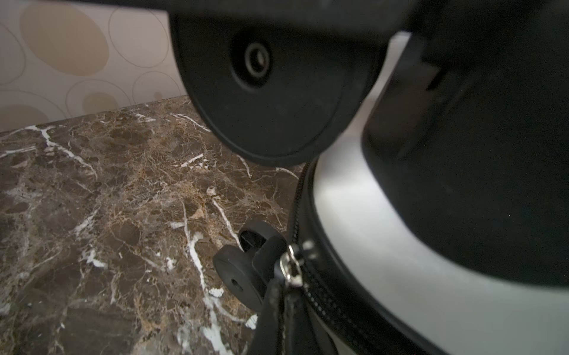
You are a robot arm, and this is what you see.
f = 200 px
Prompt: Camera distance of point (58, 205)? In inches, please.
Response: Maybe 8.8 inches.

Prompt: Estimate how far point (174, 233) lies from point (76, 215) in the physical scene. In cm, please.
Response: 11.0 centimeters or so.

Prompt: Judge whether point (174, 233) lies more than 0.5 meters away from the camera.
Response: No.

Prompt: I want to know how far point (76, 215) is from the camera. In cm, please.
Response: About 21.6 centimeters.

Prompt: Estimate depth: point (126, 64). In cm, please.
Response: Roughly 41.4 centimeters from the viewpoint.

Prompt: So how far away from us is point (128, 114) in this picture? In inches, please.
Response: Around 14.7 inches.

